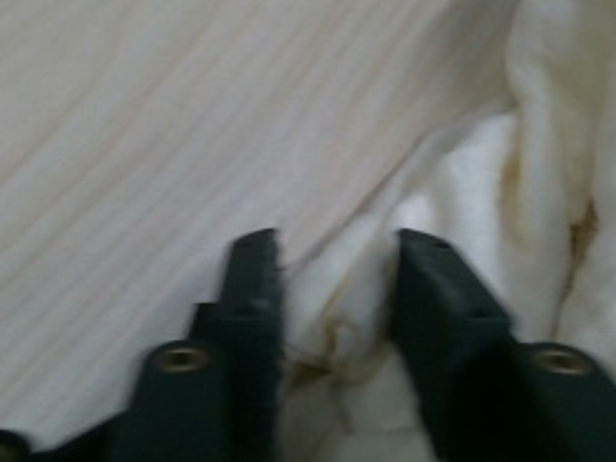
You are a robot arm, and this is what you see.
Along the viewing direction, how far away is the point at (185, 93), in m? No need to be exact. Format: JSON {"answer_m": 0.14}
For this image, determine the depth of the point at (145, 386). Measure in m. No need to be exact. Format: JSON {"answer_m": 0.06}
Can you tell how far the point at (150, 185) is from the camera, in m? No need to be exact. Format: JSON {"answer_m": 0.13}
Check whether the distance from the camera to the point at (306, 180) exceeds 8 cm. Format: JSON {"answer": true}
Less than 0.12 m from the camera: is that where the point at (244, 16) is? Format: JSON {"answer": false}
